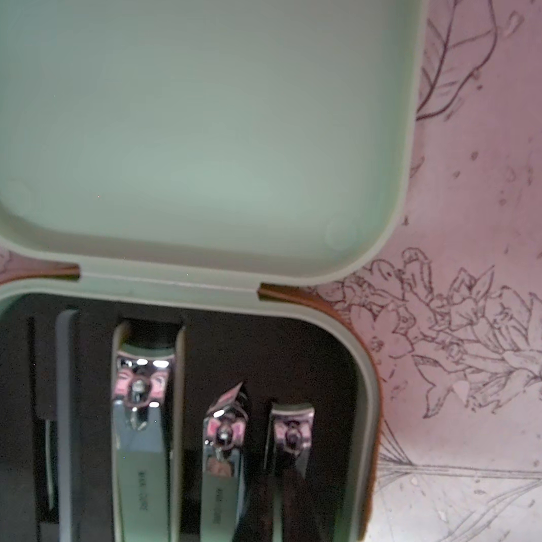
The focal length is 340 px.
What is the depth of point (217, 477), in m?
0.096
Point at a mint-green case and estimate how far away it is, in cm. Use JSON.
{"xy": [177, 142], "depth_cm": 9.0}
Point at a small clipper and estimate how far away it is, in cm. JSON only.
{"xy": [225, 423], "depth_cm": 9.4}
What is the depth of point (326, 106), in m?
0.091
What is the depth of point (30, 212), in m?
0.092
